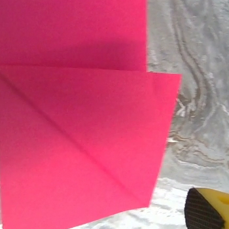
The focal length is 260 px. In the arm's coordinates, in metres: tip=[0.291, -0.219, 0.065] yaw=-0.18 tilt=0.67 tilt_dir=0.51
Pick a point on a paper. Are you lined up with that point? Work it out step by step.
Paper: pixel (70, 112)
Going straight down, the gripper lands at: (40, 168)
Gap right in the image ≈ 0.016 m
Gap up in the image ≈ 0.030 m
Image right, in the arm's axes = (cos(yaw), sin(yaw)) = (cos(-0.18), sin(-0.18)) = (0.984, -0.179)
Image up, in the arm's axes = (-sin(yaw), cos(yaw)) = (0.179, 0.984)
Move = gap right * image right + gap up * image up = 0.016 * (0.984, -0.179) + 0.030 * (0.179, 0.984) = (0.021, 0.027) m
Target = tip + move = (0.291, -0.219) + (0.021, 0.027) = (0.312, -0.192) m
Distance to move = sqrt(0.021^2 + 0.027^2) = 0.034 m
Lined up (within 0.02 m)? 0.034 >= 0.02, so no
